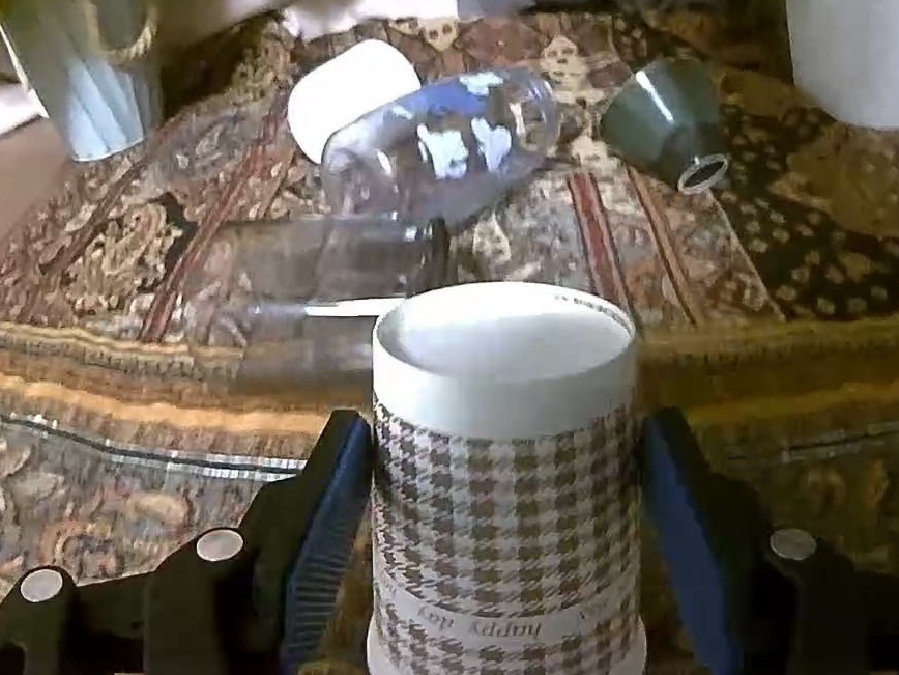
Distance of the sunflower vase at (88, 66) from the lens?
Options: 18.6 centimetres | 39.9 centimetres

39.9 centimetres

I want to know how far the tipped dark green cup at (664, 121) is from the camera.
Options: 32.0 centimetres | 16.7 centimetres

32.0 centimetres

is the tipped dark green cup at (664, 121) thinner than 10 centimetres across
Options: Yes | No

Yes

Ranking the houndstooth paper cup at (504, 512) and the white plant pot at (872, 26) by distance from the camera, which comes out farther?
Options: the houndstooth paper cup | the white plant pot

the white plant pot

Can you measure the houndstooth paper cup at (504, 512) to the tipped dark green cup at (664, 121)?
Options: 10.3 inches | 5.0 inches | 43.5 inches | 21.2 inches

10.3 inches

